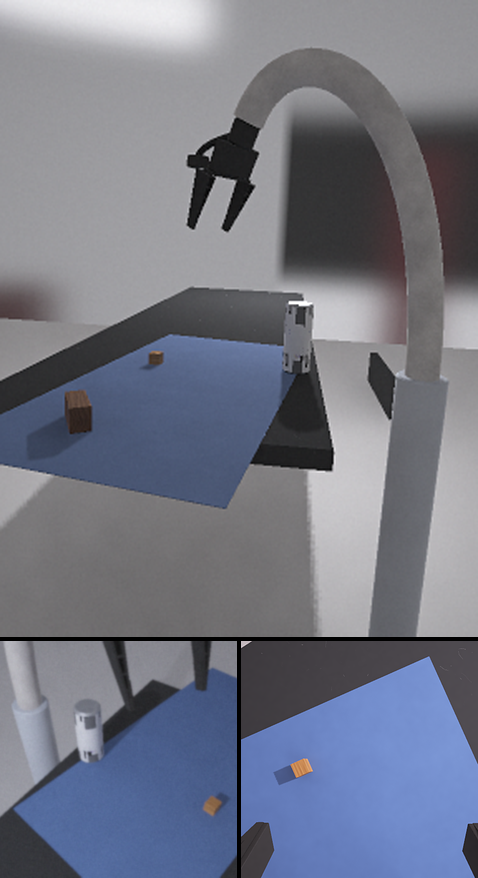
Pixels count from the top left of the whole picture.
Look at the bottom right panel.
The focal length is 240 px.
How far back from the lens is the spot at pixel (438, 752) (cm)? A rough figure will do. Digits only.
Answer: 38
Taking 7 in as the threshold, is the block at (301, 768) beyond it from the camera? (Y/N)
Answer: Y.
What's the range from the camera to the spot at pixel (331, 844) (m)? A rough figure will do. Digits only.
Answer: 0.38
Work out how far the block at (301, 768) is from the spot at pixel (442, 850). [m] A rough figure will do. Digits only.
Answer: 0.26
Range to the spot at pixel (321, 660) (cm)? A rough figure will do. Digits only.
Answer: 39
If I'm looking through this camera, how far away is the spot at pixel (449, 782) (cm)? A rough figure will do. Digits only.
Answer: 38
